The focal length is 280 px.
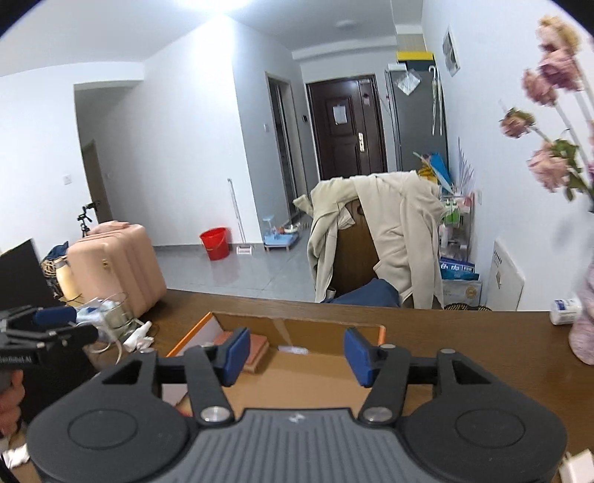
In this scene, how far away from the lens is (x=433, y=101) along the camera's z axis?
2.080m

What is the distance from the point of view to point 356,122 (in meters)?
3.962

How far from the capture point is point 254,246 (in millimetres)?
3043

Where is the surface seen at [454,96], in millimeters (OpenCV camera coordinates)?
(1221, -1359, 1603)

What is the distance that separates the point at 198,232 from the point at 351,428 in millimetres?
3448

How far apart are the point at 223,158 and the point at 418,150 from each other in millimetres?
2002

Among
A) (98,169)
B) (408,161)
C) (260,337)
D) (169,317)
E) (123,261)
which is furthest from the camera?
(98,169)

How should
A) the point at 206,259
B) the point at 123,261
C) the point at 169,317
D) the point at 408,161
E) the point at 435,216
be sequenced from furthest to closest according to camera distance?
the point at 206,259
the point at 408,161
the point at 435,216
the point at 169,317
the point at 123,261

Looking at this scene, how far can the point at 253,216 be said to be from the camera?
2880 mm

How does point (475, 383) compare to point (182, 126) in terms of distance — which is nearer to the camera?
point (475, 383)

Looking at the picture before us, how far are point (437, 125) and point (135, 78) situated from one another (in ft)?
11.526

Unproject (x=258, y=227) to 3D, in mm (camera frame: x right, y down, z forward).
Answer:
(-433, -445, 2923)

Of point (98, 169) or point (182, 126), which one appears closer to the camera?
point (182, 126)

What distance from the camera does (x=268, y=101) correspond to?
9.626 feet

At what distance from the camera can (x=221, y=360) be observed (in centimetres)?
9.5

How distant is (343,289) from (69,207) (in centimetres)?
269.2

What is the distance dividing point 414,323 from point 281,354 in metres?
0.259

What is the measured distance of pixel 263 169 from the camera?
2.927 metres

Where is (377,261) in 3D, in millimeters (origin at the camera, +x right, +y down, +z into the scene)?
(298, -31, 1028)

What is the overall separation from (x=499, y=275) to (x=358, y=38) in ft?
12.857

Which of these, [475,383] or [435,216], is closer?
[475,383]

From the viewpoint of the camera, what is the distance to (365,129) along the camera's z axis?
3967 millimetres

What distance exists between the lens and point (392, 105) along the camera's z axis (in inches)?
89.37
